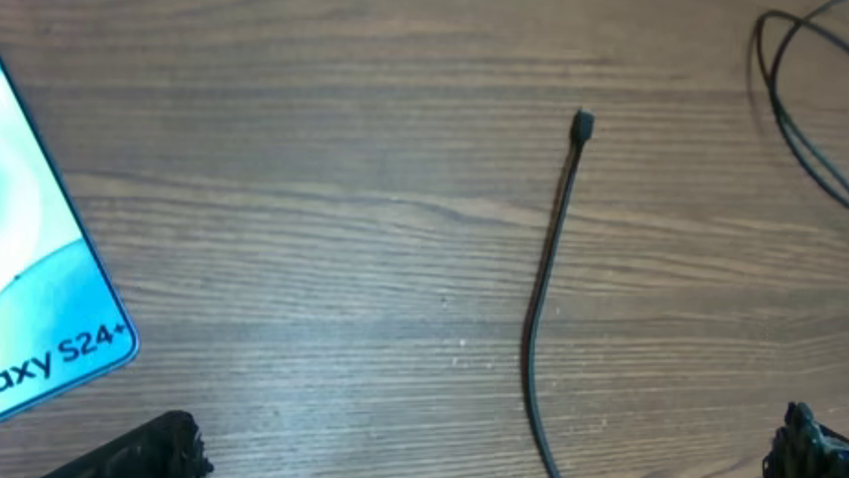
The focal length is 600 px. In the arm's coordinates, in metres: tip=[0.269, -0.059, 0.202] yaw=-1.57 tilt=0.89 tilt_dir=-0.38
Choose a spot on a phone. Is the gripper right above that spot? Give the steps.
Phone: at (19, 322)
Spot straight below the gripper: (298, 447)
Gap right in the image: about -0.117 m
Gap up in the image: about 0.046 m
Image right, in the arm's axes = (cos(yaw), sin(yaw)) = (cos(-1.57), sin(-1.57)) = (0.001, -1.000)
Image up, in the arm's axes = (-sin(yaw), cos(yaw)) = (1.000, 0.001)
Move = gap right * image right + gap up * image up = -0.117 * (0.001, -1.000) + 0.046 * (1.000, 0.001) = (0.046, 0.117) m
Target = tip + move = (0.269, -0.059) + (0.046, 0.117) = (0.315, 0.058) m
Length of the move = sqrt(0.046^2 + 0.117^2) = 0.126 m
Lined up (within 0.02 m)? 0.126 >= 0.02, so no
